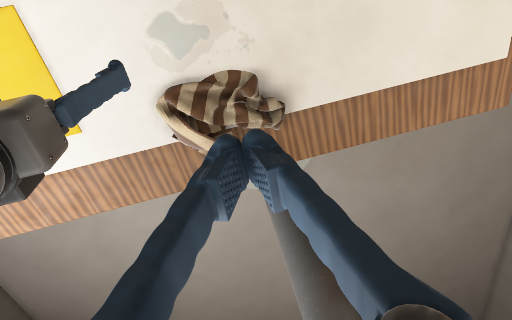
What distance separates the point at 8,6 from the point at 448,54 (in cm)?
75.1

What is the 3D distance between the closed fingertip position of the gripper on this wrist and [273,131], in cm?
45.3

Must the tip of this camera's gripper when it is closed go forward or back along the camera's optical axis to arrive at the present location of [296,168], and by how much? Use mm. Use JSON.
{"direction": "back", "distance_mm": 42}

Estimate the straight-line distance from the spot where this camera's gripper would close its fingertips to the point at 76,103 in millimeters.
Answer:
175

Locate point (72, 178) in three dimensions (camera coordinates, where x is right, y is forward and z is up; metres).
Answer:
(-0.360, 0.601, -0.036)

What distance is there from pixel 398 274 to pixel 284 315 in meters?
2.33

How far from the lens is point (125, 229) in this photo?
5.172 ft

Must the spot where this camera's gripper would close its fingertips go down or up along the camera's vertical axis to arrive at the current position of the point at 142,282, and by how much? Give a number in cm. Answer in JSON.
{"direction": "down", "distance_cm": 4.0}

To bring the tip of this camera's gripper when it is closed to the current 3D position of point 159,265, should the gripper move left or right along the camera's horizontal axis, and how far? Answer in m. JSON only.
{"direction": "left", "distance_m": 0.026}

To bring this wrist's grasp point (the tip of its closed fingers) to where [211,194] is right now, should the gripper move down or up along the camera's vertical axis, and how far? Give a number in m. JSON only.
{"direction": "down", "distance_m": 0.018}

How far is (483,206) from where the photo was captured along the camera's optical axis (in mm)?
1943

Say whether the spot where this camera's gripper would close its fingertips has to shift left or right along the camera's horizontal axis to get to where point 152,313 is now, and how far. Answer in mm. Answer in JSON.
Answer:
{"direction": "left", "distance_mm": 26}

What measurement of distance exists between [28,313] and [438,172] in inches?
97.11

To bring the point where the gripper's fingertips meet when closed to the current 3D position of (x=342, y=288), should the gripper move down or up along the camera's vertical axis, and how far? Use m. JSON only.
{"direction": "down", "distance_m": 0.044}

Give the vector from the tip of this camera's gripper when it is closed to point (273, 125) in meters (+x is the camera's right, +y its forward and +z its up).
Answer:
(0.039, 0.399, 0.062)

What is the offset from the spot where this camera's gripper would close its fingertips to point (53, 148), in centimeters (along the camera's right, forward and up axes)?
(-13.9, 4.3, 0.6)

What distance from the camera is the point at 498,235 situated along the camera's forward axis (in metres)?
2.11

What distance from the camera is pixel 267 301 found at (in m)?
2.04

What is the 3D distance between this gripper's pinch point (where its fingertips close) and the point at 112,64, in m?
0.24

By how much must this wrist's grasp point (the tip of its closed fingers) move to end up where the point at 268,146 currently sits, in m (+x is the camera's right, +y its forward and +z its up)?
(0.012, -0.023, 0.004)
